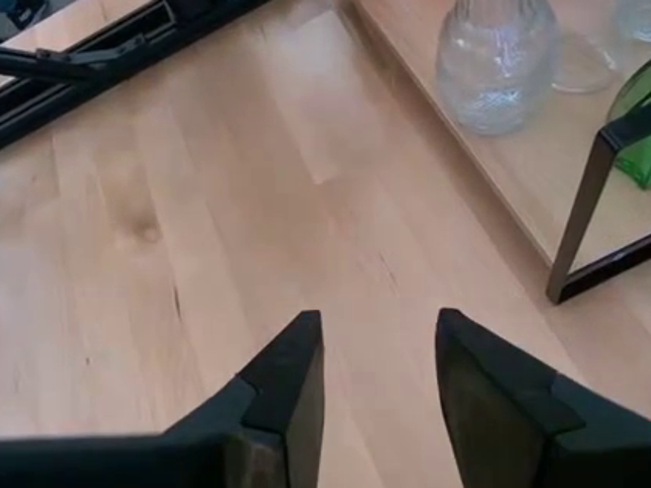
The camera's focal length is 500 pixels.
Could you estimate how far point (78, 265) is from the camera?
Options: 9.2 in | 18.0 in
18.0 in

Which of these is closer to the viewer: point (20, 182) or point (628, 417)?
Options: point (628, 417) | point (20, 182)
point (628, 417)

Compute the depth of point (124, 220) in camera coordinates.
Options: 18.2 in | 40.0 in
18.2 in

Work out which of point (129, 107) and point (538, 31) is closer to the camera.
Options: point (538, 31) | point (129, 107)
point (538, 31)

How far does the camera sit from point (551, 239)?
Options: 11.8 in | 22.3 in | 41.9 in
11.8 in

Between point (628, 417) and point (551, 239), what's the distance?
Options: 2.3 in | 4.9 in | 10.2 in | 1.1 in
10.2 in

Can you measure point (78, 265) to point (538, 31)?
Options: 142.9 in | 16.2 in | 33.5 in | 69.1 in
16.2 in

